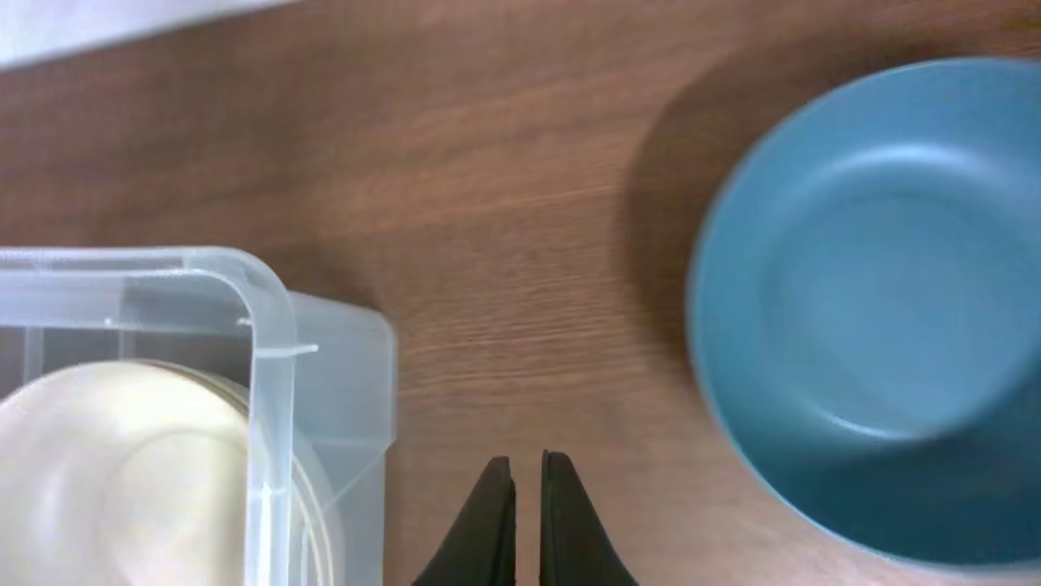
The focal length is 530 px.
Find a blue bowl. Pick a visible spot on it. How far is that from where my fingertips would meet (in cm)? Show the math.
Where the fingertips would meet: pixel (514, 485), depth ≈ 9.5 cm
Blue bowl: pixel (866, 284), depth ≈ 25.1 cm
Ahead = object depth - fingertip depth = 25.1 - 9.5 = 15.6 cm
Right of the fingertips ≈ 16.8 cm
Down from the fingertips ≈ -3.8 cm
Total distance = sqrt(ahead^2 + right^2 + down^2) = sqrt(15.6^2 + 16.8^2 + (-3.8)^2) = 23.2 cm
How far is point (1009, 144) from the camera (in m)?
0.230
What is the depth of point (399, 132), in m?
0.296
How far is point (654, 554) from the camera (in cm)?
26.4
